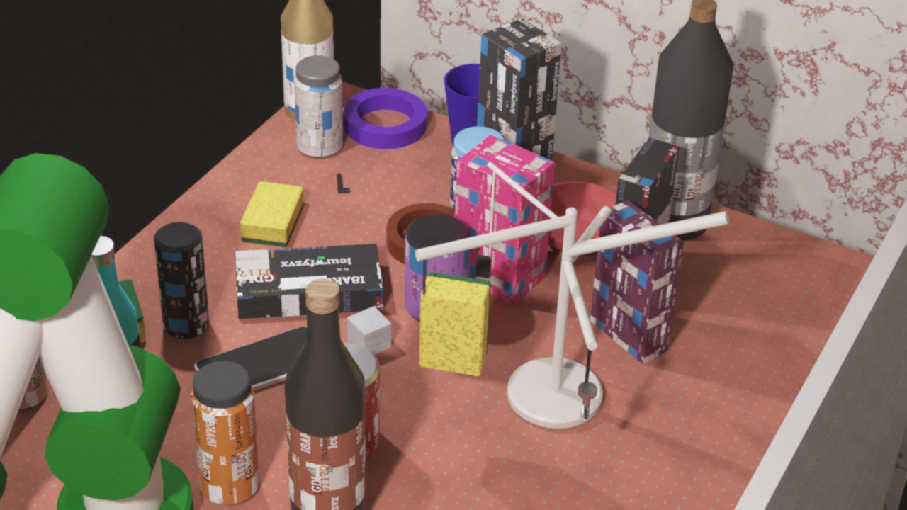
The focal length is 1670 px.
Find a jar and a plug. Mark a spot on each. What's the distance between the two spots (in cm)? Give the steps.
Jar: pixel (318, 106), depth ≈ 212.6 cm
Plug: pixel (483, 268), depth ≈ 182.7 cm
Gap across the image ≈ 28.9 cm
Depth gap = 212.6 - 182.7 = 29.9 cm
Total distance = sqrt(gap across the image^2 + depth gap^2) = sqrt(28.9^2 + 29.9^2) = 41.6 cm
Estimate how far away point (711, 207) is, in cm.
212.3
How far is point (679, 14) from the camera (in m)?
2.23
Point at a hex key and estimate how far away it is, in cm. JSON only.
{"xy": [339, 185], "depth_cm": 212.7}
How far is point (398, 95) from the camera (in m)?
2.26
